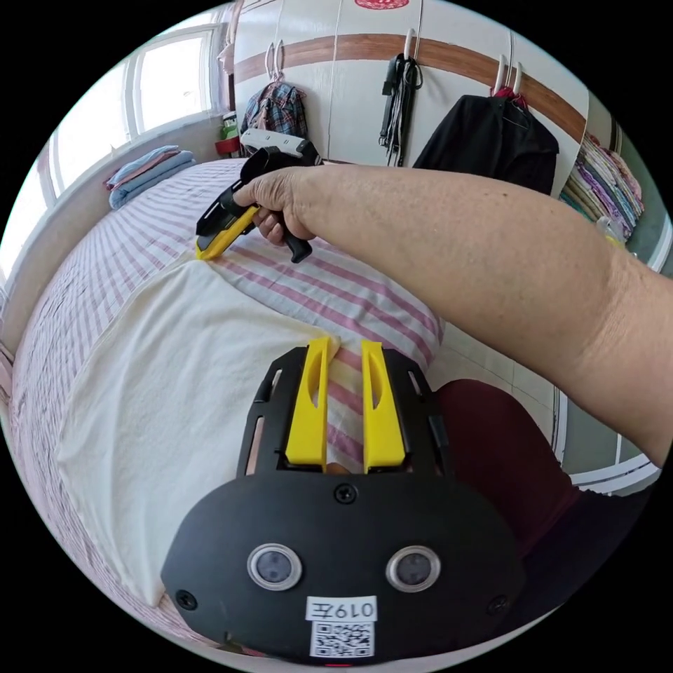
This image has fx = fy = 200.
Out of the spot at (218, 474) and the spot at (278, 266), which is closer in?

The spot at (218, 474).

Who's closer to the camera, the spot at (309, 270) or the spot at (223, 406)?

The spot at (223, 406).

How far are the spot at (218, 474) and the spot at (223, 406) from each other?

Roughly 10.9 cm.

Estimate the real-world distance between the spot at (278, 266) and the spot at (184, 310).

Roughly 24.3 cm.

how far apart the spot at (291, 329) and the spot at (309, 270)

Roughly 16.5 cm.

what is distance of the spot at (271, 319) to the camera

Roughly 35.0 cm.

